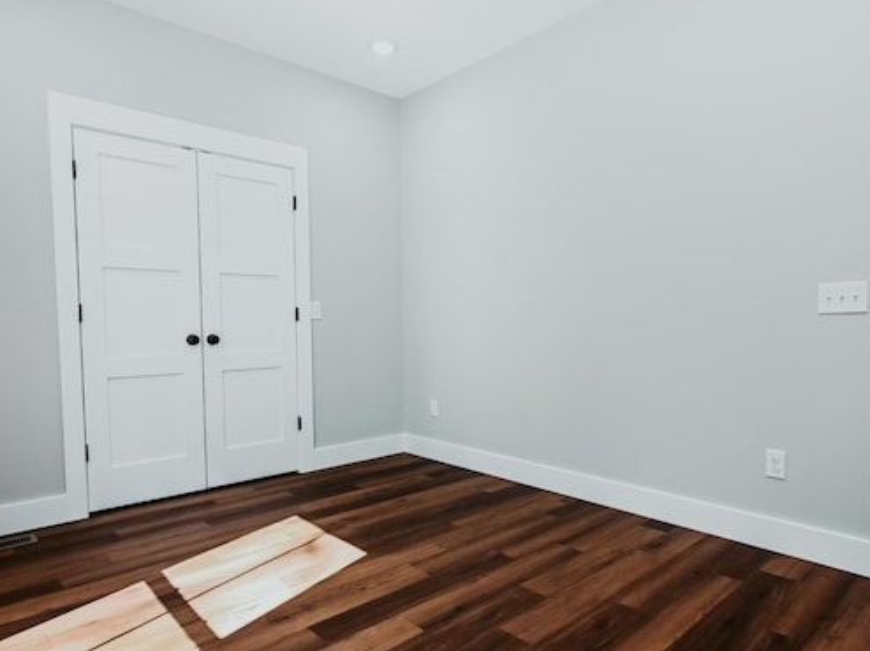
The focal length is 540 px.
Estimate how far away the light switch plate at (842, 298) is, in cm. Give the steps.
Endpoints: (817, 298), (868, 296)
Actual size: about 20.5 cm
Size in the image = sqrt((868 - 817)^2 + (298 - 296)^2) = 51 px
Distance from the camera = focal length * actual size / size in the image = 540 * 20.5 / 51 = 217.1 cm
